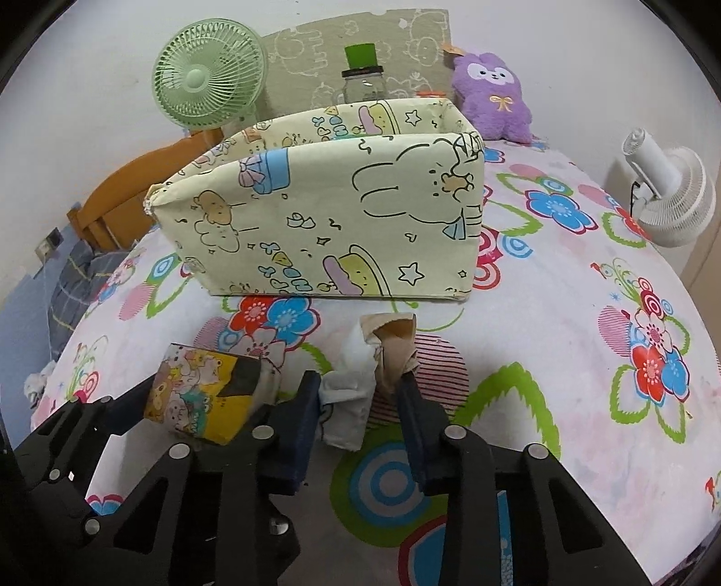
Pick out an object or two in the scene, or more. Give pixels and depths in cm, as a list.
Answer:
- crumpled cloth [360,384]: 10.3 cm
- fabric bin [333,225]: 13.0 cm
- flowered bedspread [563,288]: 15.0 cm

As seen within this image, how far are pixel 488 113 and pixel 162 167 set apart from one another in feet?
2.621

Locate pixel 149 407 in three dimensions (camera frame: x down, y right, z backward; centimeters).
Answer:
(6.0, -11.5, -10.9)

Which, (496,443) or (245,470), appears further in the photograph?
(496,443)

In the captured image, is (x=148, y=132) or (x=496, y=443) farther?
(x=148, y=132)

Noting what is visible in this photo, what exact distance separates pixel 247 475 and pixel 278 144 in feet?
0.884

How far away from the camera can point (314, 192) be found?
0.118 m

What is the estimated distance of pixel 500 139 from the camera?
392mm

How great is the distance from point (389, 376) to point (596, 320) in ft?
0.451

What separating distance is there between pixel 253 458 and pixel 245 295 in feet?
0.492

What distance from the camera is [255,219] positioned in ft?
0.438

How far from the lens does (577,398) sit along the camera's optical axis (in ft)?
0.330

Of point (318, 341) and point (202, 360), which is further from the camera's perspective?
point (318, 341)

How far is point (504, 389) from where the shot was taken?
115 mm

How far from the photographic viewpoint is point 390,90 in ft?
1.544

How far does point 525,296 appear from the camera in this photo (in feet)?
0.497

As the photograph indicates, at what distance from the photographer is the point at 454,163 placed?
0.318 ft

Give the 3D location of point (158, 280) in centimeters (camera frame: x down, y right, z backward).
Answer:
(-1.6, -21.5, -24.2)
